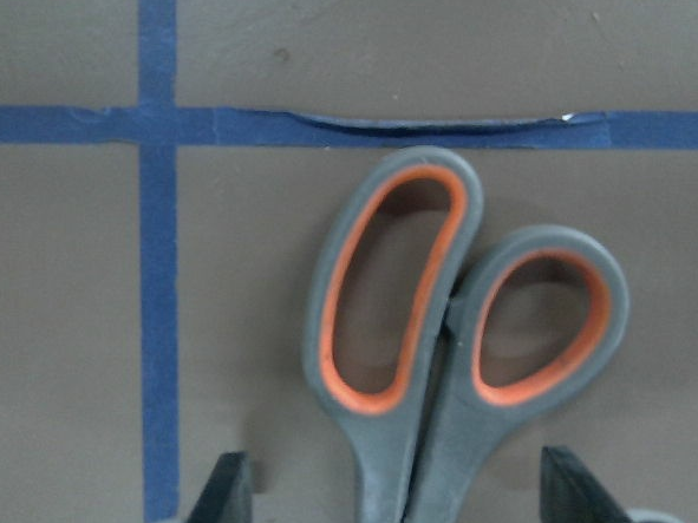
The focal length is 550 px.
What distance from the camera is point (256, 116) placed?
0.15 metres

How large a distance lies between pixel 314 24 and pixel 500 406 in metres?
0.11

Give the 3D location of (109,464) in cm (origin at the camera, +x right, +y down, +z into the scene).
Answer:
(-6.6, 5.6, 15.0)

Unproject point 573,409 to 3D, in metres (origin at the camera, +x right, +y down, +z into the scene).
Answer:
(0.062, 0.041, 0.150)

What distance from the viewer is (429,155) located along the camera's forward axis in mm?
144

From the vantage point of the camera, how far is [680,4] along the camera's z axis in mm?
144

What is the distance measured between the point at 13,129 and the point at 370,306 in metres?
0.11

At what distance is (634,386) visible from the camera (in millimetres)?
149

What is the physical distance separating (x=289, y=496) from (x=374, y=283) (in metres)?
0.06

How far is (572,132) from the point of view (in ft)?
0.48

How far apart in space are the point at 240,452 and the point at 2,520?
2.79 inches

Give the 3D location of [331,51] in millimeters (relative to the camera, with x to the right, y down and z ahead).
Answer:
(-5, -55, 145)

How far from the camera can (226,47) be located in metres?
0.14

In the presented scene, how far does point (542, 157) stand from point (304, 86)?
66 millimetres

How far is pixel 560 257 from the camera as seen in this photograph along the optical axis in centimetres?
14.6

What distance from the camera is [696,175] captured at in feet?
0.48

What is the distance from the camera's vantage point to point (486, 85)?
14.5 centimetres
